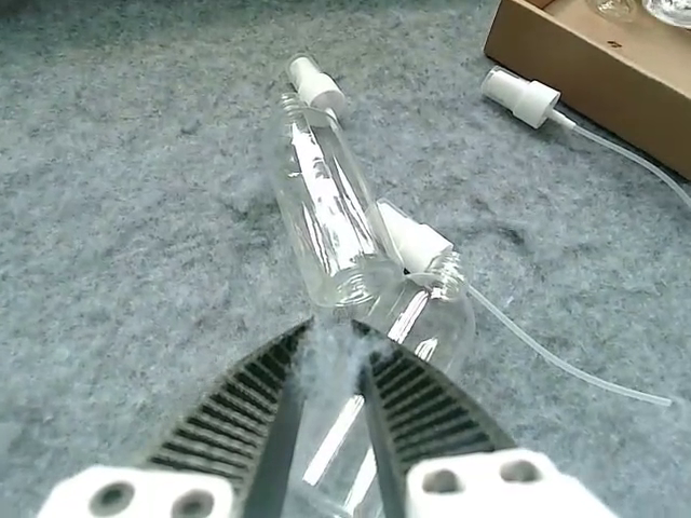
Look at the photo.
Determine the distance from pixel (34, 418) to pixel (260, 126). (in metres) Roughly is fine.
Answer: 0.17 metres
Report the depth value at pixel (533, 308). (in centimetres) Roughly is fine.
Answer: 23 centimetres
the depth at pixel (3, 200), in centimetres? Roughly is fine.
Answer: 23 centimetres
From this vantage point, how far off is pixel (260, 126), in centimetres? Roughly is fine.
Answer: 27 centimetres
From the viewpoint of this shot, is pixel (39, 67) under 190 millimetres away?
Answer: no
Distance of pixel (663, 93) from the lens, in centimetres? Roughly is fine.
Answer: 26 centimetres
